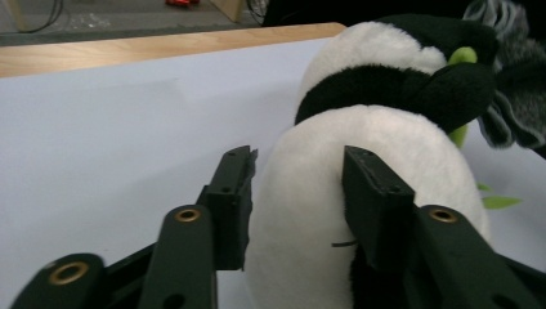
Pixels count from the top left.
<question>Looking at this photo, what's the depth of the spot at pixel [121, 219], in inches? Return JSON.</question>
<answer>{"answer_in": 7.1}</answer>
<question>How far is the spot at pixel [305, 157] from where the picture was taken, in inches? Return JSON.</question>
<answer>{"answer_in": 4.7}</answer>
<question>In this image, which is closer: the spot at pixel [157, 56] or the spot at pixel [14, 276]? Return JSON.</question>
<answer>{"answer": "spot at pixel [14, 276]"}</answer>
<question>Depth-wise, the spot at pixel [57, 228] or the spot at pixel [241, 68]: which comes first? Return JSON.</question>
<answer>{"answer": "spot at pixel [57, 228]"}</answer>
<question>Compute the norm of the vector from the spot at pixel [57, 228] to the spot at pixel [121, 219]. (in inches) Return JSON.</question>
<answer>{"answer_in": 1.3}</answer>
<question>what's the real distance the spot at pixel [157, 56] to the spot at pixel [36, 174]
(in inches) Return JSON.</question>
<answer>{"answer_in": 7.8}</answer>
